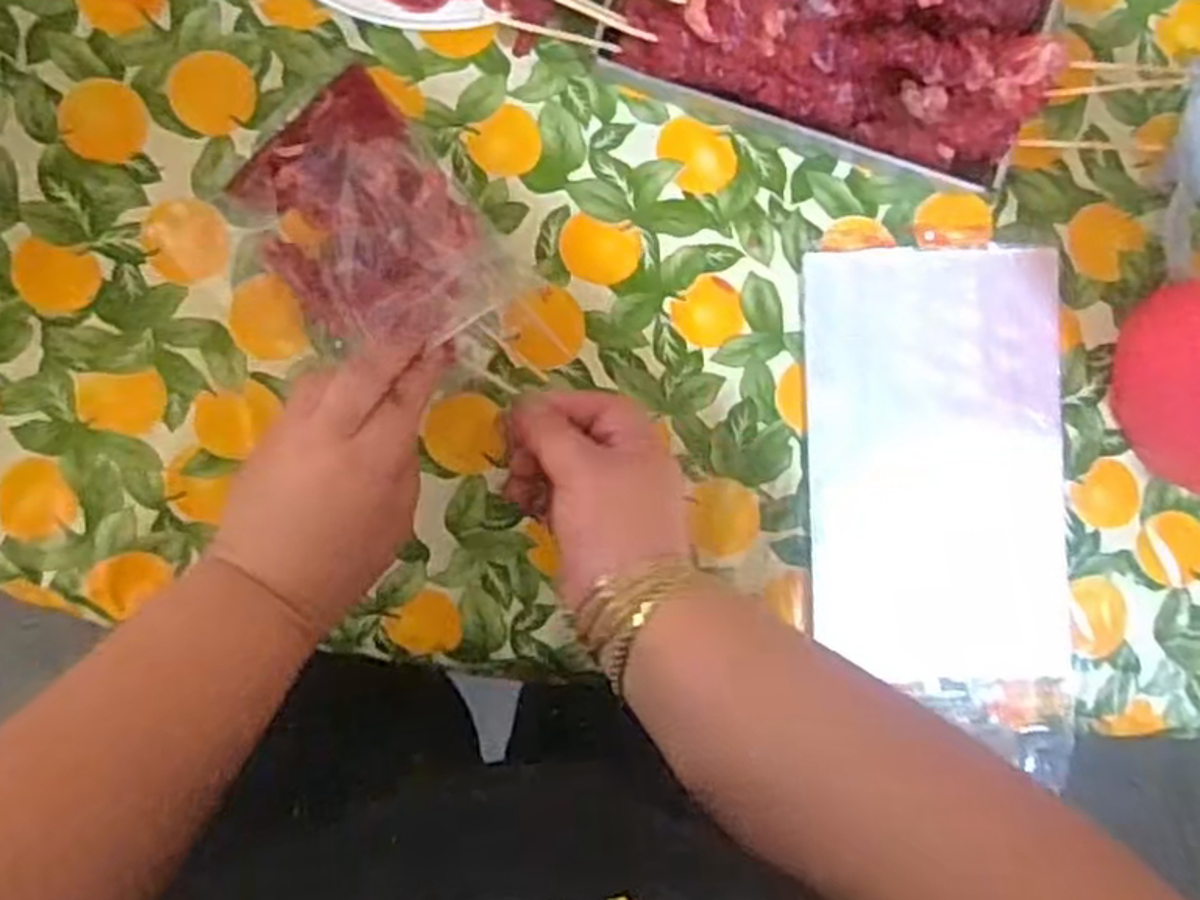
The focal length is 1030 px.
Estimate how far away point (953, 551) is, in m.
0.609
